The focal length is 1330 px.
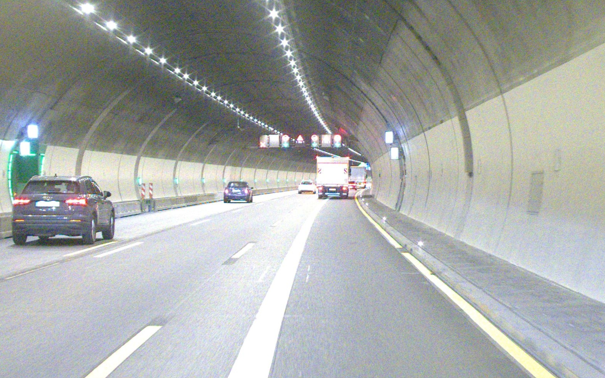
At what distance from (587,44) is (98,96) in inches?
1946

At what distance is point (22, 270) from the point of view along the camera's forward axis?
75.6 ft

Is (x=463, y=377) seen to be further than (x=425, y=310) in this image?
No

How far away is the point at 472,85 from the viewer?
29.6m

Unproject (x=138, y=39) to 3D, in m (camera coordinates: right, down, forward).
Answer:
(-6.90, -6.24, 56.13)

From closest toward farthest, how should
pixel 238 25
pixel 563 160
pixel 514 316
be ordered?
pixel 514 316 < pixel 563 160 < pixel 238 25

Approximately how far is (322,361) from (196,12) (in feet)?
142

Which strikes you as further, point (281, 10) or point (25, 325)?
point (281, 10)

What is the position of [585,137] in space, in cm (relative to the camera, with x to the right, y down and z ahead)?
(389, -71, 1829)

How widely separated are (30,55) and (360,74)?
16433 mm

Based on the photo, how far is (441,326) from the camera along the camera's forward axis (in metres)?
14.1

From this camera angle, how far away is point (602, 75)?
16604mm

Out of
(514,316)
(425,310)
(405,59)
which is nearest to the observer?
(514,316)

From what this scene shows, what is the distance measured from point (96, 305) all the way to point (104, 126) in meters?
55.8

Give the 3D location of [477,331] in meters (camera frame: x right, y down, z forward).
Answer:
(1.80, 1.46, 13.74)

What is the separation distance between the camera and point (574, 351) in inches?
453

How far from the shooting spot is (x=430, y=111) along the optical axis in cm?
4273

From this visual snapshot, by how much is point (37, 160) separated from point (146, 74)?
9.19 metres

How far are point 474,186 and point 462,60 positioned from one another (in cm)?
470

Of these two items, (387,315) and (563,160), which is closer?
(387,315)

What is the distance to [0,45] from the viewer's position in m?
44.0

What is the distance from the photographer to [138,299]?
57.4 feet

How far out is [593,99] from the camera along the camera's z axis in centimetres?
1747
